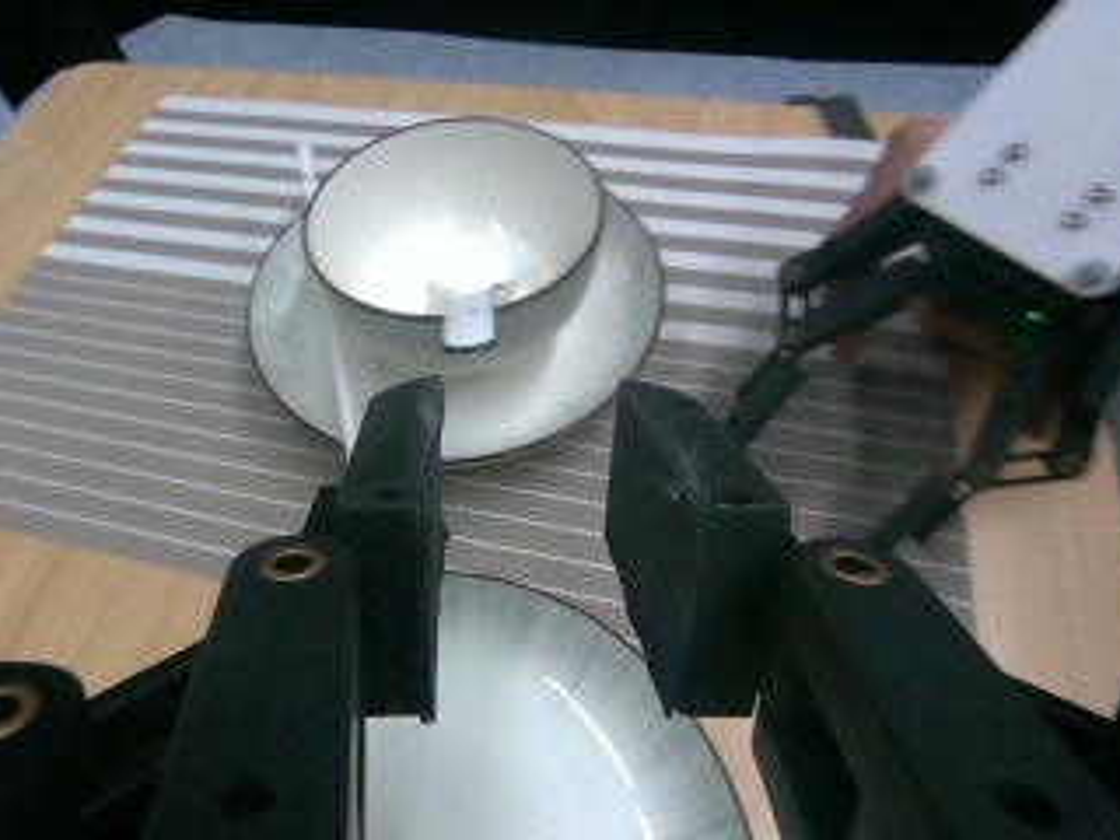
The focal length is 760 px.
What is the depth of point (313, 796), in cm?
4.8
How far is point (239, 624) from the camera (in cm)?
6.3
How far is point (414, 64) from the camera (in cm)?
150.7
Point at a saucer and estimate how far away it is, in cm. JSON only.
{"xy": [593, 358], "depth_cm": 32.4}
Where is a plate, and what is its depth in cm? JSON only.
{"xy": [540, 736], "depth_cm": 23.8}
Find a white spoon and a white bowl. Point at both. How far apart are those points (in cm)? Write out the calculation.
White spoon: pixel (470, 320), depth ≈ 24.1 cm
White bowl: pixel (453, 218), depth ≈ 33.3 cm
Offset across the image ≈ 5.7 cm
Depth offset = 33.3 - 24.1 = 9.2 cm
Distance = √(offset across the image² + depth offset²) = √(5.7² + 9.2²) = 10.8 cm
